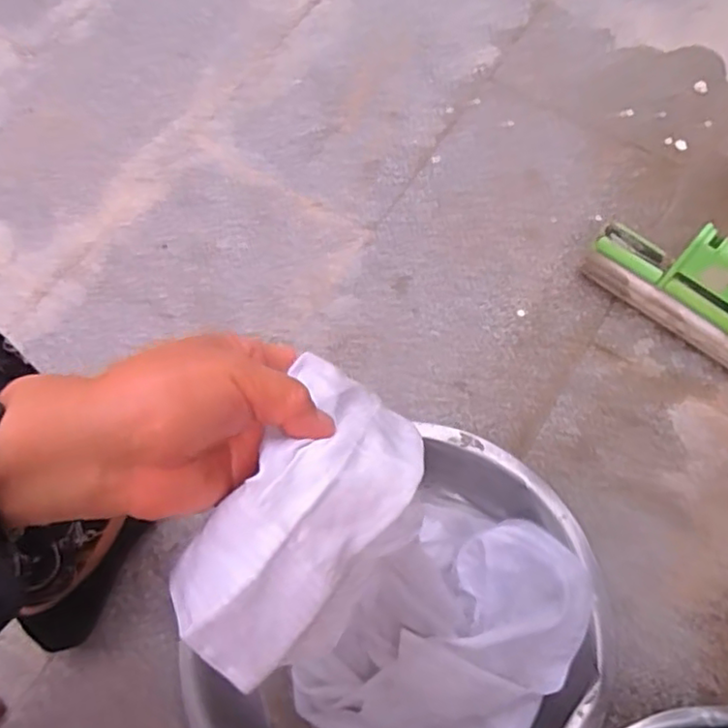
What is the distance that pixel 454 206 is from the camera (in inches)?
33.23

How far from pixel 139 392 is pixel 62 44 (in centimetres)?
99.5

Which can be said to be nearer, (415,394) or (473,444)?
(473,444)

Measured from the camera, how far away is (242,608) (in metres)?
0.276

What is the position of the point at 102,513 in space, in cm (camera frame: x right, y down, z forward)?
(-10.4, 6.0, 26.0)

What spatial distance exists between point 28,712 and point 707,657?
665 mm

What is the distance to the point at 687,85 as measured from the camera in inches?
35.77

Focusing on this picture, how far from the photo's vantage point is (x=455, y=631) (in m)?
0.548

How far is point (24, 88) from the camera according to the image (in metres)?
0.977

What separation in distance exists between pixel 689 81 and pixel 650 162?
156 millimetres

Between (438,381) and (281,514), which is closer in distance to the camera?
(281,514)

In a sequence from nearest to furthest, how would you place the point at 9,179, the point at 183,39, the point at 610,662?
1. the point at 610,662
2. the point at 9,179
3. the point at 183,39

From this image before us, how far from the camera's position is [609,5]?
38.23 inches

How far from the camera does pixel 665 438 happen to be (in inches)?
28.27

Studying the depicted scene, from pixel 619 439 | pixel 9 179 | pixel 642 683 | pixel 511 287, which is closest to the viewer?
pixel 642 683

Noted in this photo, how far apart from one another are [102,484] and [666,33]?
1035mm

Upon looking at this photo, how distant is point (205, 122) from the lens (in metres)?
0.916

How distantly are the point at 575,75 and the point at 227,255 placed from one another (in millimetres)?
552

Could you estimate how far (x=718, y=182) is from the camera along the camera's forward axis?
838 millimetres

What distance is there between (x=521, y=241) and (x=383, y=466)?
0.586 metres

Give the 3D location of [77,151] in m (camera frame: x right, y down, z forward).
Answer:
(-0.400, -0.297, 0.913)

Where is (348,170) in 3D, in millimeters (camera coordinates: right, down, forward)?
(-20, -259, 875)

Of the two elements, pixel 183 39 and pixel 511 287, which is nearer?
pixel 511 287
